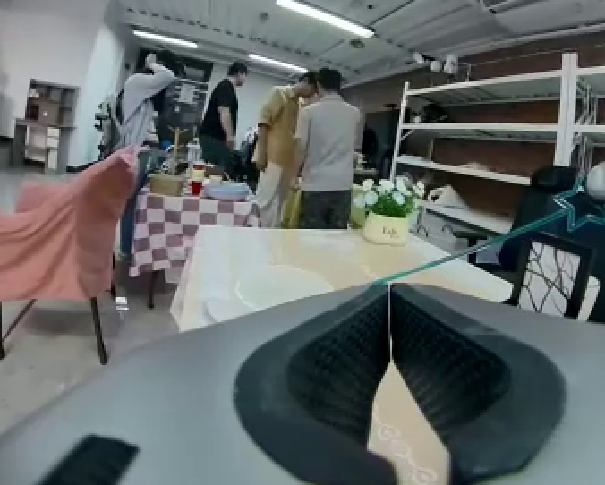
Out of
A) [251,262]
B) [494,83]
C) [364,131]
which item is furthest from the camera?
[364,131]

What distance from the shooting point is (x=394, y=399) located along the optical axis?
10.27 inches

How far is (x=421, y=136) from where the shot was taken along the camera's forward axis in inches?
125.56

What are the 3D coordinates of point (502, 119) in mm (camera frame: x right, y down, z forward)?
(2036, -1193, 2064)

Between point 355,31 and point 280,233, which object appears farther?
point 355,31

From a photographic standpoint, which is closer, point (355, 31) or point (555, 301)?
point (555, 301)

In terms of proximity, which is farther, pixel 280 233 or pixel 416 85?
pixel 416 85

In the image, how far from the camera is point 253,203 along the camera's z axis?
1.481 m

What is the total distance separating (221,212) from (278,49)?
172.22 inches

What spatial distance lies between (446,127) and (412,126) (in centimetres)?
51.6

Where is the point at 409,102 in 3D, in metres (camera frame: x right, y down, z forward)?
(1.363, -1.826, 3.044)

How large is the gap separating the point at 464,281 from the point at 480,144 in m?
2.703

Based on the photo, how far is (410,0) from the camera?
6.542 ft

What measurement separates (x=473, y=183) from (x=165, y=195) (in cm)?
275.2

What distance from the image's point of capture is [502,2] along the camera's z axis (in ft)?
3.995

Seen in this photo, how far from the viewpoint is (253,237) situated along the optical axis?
66.3 cm

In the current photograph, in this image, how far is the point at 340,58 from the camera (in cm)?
426.7

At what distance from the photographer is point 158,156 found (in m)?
1.681

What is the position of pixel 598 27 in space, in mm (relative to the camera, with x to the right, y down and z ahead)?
(2370, -1618, 839)

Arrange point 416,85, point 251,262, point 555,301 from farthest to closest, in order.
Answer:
point 416,85 > point 251,262 > point 555,301

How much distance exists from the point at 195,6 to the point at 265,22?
3.697ft

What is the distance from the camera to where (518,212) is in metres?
1.336

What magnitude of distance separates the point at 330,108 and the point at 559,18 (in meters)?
2.251
